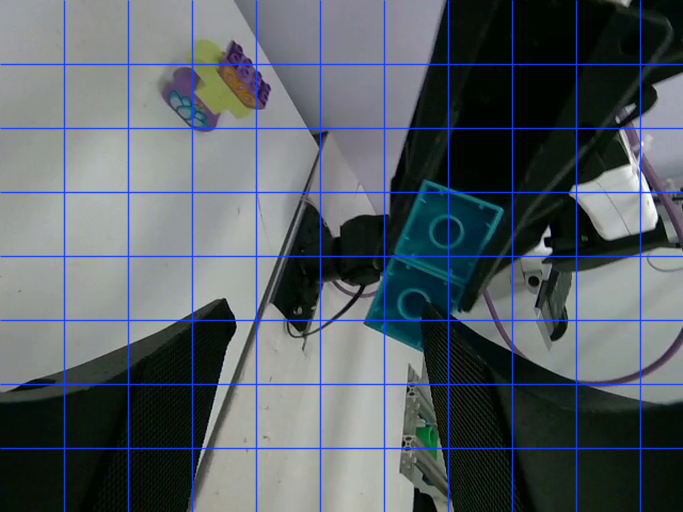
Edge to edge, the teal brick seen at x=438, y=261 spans 3.0 cm.
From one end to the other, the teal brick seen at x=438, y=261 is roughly 6.3 cm.
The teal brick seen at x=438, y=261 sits 16.2 cm from the camera.
